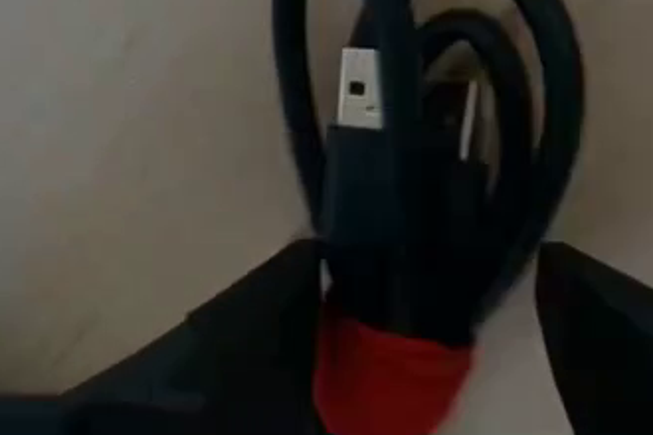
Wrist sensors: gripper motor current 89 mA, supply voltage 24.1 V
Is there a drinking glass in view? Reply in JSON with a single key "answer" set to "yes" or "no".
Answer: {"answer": "no"}
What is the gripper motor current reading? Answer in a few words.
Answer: 89 mA
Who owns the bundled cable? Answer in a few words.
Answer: Can't tell from the photo.
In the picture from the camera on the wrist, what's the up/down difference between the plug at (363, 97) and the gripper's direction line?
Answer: Up: 0.032 m.
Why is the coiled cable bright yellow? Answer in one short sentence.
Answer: The coiled cable isn't yellow; it is dark, close to black.
